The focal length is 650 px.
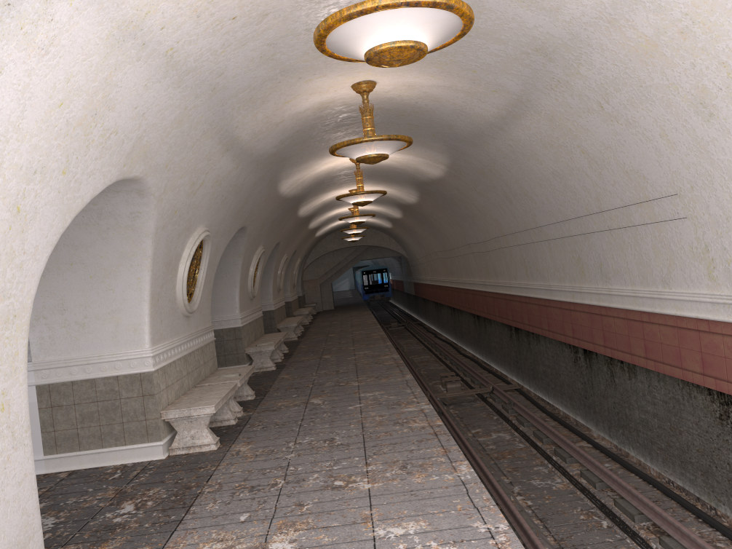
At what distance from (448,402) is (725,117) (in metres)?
9.61

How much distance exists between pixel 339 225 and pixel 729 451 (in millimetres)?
23257

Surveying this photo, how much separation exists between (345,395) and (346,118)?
13.3 feet

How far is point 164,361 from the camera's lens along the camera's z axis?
7605 millimetres

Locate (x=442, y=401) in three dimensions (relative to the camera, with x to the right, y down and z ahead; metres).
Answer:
(1.62, 2.68, 13.60)

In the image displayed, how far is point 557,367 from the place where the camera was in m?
11.2

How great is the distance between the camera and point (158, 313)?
748 cm

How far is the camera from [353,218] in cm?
1704

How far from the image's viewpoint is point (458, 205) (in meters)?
14.5

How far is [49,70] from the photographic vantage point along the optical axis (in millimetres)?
3595

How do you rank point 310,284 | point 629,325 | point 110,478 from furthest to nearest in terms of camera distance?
point 310,284, point 629,325, point 110,478

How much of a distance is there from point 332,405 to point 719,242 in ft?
17.3

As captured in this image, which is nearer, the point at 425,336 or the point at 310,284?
the point at 425,336

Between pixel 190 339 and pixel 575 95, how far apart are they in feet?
18.9

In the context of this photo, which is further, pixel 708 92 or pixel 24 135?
pixel 708 92

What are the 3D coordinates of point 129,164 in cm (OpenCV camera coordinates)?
(-196, -91, 535)

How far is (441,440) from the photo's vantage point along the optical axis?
258 inches

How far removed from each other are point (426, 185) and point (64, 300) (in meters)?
9.20

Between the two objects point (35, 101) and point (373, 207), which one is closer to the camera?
point (35, 101)

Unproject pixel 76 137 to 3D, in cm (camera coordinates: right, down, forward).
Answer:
(-193, -91, 430)

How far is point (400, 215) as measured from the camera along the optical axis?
866 inches

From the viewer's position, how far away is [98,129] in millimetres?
4524

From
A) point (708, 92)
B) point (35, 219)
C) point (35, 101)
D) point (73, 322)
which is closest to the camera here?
point (35, 101)
